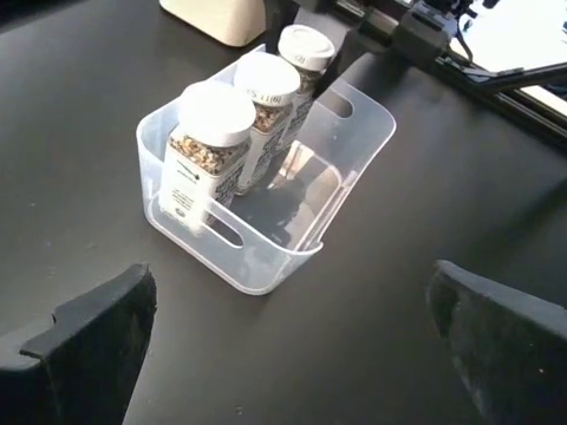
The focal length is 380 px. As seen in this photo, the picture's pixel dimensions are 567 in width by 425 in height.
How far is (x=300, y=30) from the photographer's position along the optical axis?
323 millimetres

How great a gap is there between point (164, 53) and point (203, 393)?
1.203 feet

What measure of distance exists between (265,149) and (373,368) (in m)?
0.188

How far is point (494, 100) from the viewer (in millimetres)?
641

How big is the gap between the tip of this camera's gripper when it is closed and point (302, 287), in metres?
0.210

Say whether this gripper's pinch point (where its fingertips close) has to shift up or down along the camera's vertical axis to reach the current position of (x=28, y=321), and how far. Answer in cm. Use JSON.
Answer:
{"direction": "down", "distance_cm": 4.9}

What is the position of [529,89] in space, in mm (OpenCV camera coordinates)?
(411, -207, 668)

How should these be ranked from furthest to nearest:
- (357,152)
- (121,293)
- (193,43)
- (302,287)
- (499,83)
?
1. (499,83)
2. (193,43)
3. (357,152)
4. (302,287)
5. (121,293)

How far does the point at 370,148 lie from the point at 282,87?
0.131m

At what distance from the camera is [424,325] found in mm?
339

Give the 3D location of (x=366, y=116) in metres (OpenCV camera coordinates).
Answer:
(0.076, -0.089, 0.359)

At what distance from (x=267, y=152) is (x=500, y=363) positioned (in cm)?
24.7

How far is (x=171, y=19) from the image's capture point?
0.479m

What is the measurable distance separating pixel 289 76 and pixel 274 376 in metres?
0.213

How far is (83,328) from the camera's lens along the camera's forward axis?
66 millimetres

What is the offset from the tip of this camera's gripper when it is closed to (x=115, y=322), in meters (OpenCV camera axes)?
(-0.037, 0.003, -0.033)

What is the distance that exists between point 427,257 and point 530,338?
0.329 meters

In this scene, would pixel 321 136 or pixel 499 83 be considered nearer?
pixel 321 136

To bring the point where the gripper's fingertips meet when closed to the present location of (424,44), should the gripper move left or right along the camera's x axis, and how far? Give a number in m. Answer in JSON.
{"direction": "right", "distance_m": 0.093}

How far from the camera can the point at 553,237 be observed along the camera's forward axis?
0.489 metres

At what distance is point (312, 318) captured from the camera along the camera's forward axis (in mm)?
302

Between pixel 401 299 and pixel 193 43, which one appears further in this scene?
pixel 193 43

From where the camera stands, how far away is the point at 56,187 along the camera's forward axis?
0.288 meters

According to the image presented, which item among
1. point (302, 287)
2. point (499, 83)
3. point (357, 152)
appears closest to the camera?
point (302, 287)

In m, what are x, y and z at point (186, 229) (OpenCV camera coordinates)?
(-0.070, 0.012, 0.271)

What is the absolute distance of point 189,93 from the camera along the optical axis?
227 mm
